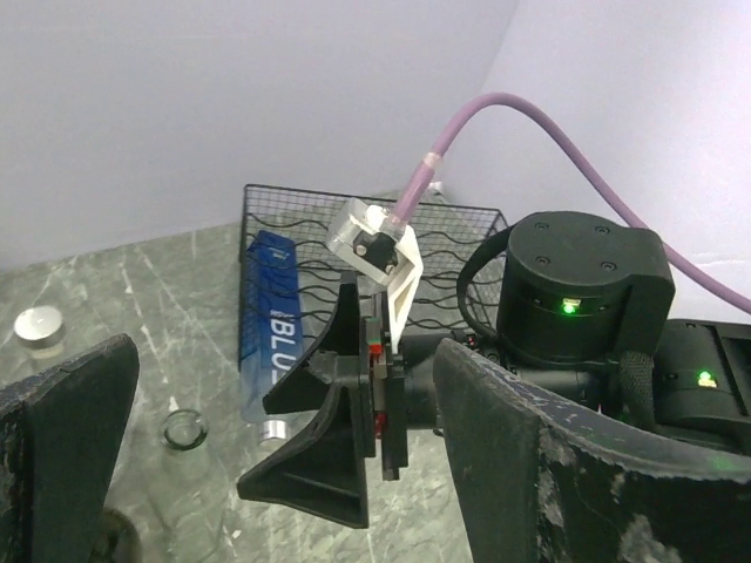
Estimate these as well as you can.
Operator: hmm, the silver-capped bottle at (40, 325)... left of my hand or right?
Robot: Left
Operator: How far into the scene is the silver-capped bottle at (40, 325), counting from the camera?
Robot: 37.4 cm
